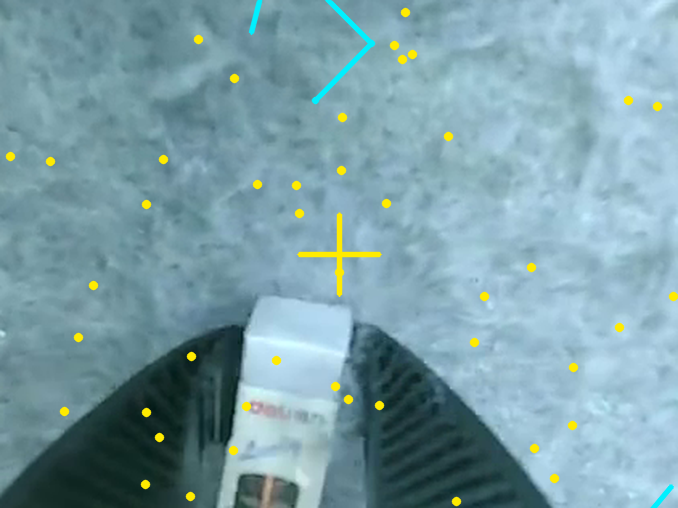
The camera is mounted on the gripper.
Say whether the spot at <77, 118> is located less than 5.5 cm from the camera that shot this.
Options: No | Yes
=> No
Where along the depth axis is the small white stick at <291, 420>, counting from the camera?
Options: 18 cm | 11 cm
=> 11 cm
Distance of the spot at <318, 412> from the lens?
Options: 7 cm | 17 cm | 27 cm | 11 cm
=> 11 cm
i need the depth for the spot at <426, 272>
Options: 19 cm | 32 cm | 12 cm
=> 12 cm
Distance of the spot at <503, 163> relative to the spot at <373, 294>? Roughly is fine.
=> 3 cm
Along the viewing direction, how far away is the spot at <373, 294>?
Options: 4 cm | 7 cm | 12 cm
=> 12 cm
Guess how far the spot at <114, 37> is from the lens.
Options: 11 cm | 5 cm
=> 11 cm
